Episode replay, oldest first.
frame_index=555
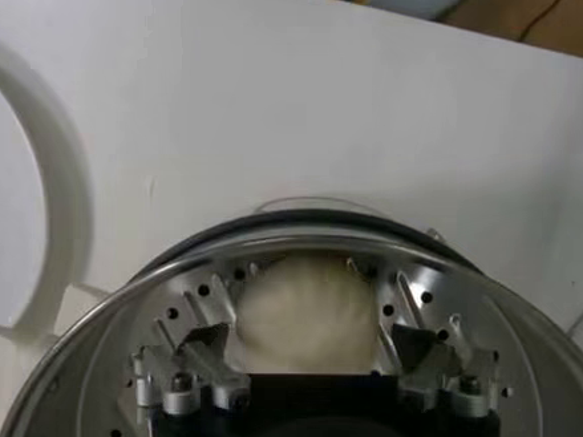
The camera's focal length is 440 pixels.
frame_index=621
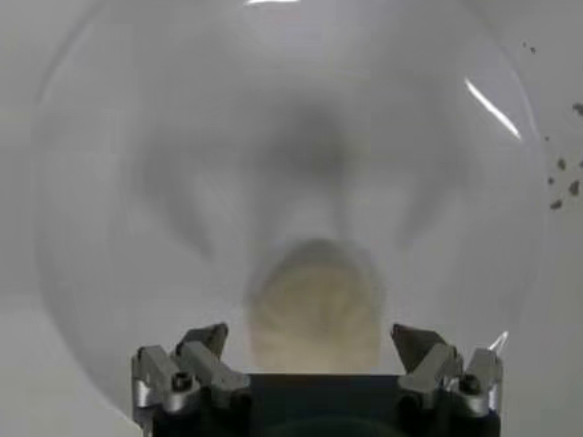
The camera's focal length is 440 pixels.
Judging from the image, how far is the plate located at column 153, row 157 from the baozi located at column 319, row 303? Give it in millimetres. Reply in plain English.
Just about 140 millimeters.
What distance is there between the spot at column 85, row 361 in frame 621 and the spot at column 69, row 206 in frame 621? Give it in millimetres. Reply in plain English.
95 millimeters or so.
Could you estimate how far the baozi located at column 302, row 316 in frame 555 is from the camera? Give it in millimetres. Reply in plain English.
It's about 213 millimeters away.
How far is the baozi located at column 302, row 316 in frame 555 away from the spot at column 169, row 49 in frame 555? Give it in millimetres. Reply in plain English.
Roughly 269 millimeters in a straight line.
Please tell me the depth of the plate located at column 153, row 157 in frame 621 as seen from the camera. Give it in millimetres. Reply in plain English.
Approximately 267 millimeters.
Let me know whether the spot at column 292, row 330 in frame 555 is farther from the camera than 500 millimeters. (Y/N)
N
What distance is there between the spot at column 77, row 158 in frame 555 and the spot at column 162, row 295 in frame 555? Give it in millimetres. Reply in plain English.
Estimated: 202 millimeters.
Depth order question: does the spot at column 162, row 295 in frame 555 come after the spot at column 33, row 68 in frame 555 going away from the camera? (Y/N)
N
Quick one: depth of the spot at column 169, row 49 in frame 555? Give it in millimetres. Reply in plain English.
The camera is 369 millimeters from the spot at column 169, row 49 in frame 555.
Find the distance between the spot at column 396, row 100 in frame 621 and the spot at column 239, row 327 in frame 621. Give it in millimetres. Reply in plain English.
About 180 millimeters apart.
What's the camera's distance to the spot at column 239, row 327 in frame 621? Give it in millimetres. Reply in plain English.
It's roughly 280 millimeters from the lens.
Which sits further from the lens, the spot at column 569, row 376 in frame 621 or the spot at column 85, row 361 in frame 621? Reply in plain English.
The spot at column 569, row 376 in frame 621 is the farther one.
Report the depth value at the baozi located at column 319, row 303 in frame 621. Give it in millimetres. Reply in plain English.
I'd say 284 millimeters.
